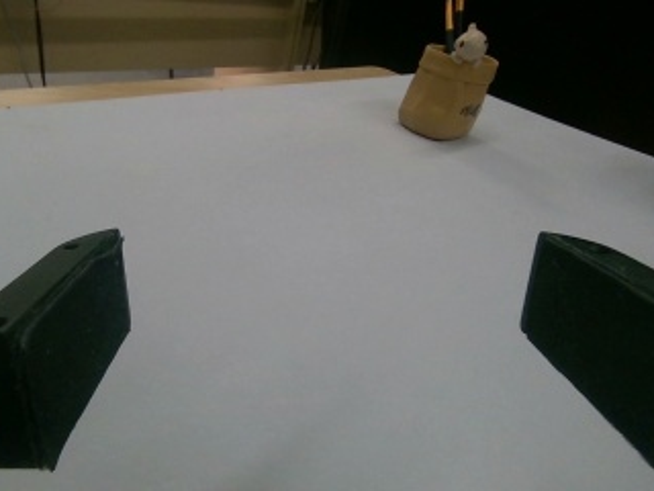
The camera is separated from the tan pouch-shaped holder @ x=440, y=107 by 42.9 cm.
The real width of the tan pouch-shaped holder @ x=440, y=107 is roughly 7.5 cm.
